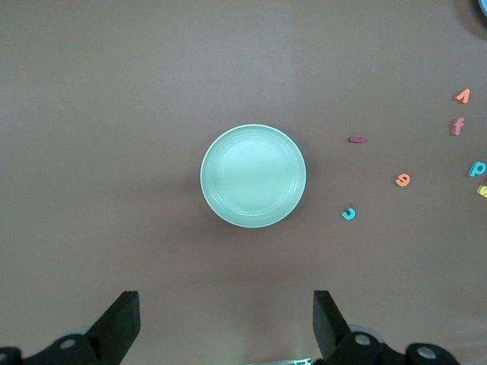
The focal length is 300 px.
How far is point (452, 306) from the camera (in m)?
0.665
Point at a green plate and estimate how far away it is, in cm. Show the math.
Location: (253, 175)
Opposite edges: (200, 176), (306, 176)
Apparent size = 306 - 200 = 106 px
Physical size ~ 19.8 cm
Distance from the camera = focal length * physical size / apparent size = 300 * 19.8 / 106 = 56.0 cm
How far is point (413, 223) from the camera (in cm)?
61.4
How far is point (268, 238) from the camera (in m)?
0.610
